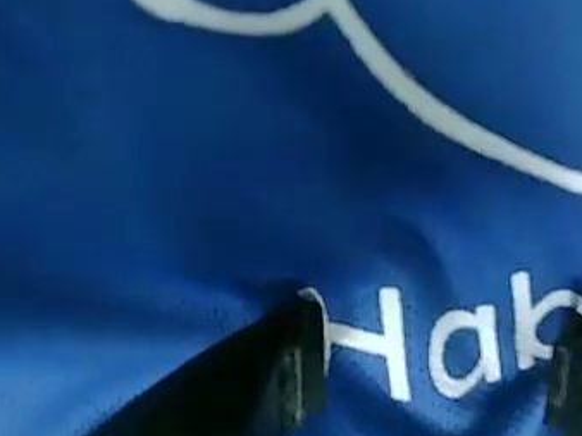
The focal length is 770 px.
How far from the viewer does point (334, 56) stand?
112 mm

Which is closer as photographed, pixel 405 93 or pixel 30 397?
pixel 405 93

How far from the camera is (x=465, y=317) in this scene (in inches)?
5.06

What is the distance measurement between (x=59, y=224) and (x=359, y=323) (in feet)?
0.169

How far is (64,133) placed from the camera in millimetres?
123

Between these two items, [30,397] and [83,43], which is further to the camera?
[30,397]

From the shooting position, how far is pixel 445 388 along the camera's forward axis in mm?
134

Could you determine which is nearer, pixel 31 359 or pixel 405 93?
pixel 405 93

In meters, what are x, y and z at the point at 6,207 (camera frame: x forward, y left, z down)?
(0.128, 0.045, -0.002)

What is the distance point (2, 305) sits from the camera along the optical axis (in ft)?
0.442

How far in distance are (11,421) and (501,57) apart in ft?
0.344

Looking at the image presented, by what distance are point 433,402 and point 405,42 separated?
64 millimetres

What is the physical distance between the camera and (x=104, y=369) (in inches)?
5.44

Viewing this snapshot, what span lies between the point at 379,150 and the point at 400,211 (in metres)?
0.011

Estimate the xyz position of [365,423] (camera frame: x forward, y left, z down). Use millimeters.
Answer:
(137, -13, 36)

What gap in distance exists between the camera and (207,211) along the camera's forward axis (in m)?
0.127

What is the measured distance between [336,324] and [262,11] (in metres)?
0.054

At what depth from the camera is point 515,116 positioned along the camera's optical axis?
112mm

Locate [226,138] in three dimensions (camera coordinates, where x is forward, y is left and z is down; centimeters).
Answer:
(12.0, 1.0, -1.2)

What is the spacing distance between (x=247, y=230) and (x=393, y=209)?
0.024 metres

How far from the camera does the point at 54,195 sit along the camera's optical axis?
0.417ft
